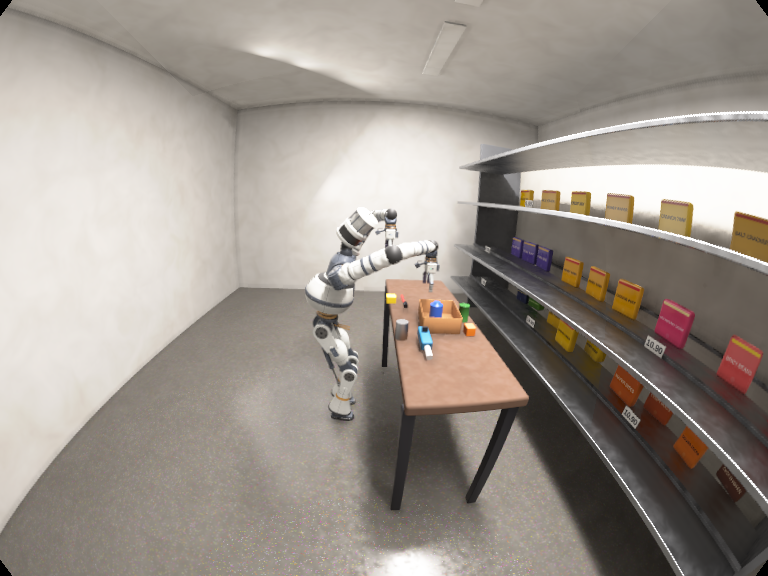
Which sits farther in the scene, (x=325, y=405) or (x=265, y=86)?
(x=265, y=86)

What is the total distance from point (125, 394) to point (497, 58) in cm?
451.5

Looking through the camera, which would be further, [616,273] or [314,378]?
[314,378]

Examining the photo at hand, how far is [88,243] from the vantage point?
1.313m

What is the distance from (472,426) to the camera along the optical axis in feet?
5.758

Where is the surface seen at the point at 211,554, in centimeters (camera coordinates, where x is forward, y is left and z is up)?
(71.8, 80.5, -124.4)

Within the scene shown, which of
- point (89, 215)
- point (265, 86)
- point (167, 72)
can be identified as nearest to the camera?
point (89, 215)

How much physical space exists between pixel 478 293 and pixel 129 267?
135.70 inches

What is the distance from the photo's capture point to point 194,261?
2988 mm

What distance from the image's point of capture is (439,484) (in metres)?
1.304

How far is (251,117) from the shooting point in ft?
11.571

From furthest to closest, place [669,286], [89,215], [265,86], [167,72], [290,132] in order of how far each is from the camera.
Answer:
[290,132] → [265,86] → [167,72] → [89,215] → [669,286]

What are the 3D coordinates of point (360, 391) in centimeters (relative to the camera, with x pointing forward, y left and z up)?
(212.5, 18.5, -81.4)

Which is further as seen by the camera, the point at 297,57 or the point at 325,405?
the point at 297,57

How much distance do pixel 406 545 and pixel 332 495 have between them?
0.479 m

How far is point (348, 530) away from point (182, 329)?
2.881 meters

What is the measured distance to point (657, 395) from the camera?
0.608 meters

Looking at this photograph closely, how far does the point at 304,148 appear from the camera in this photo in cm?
375.3

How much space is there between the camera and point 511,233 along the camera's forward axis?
332.3 cm

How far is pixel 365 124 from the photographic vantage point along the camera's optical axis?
12.085 feet

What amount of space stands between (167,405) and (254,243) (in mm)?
3040

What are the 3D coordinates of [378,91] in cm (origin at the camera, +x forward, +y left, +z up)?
(317.4, 7.4, 263.7)

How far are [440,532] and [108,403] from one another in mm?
2602
